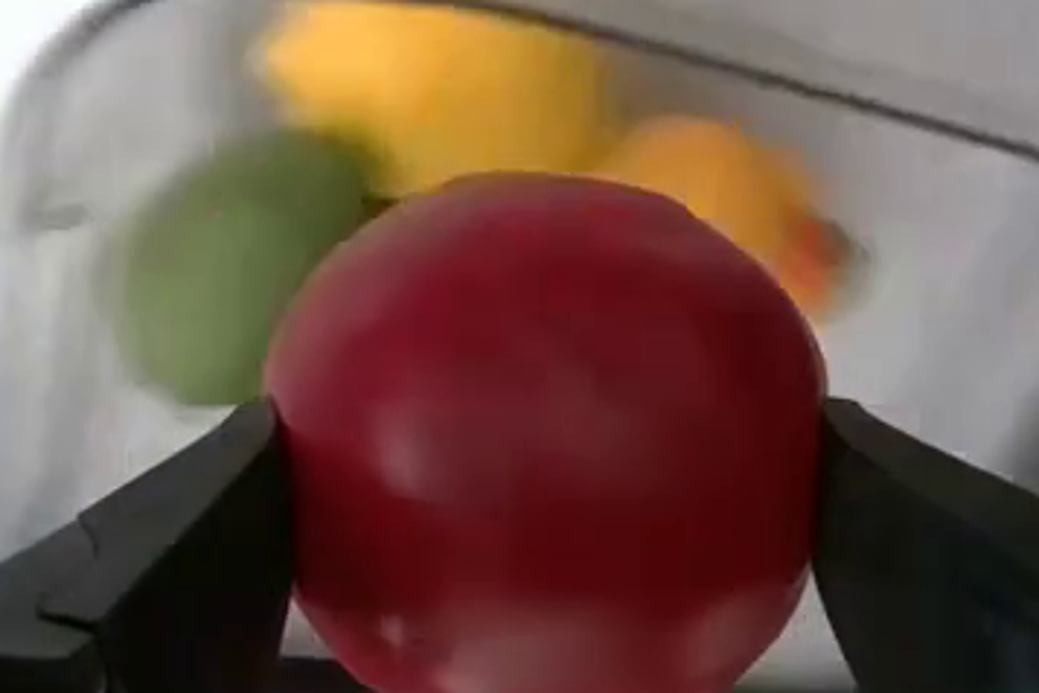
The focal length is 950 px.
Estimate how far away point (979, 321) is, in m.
0.308
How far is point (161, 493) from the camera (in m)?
0.081
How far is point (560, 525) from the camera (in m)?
0.086
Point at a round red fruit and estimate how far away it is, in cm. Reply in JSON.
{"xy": [539, 452], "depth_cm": 8.6}
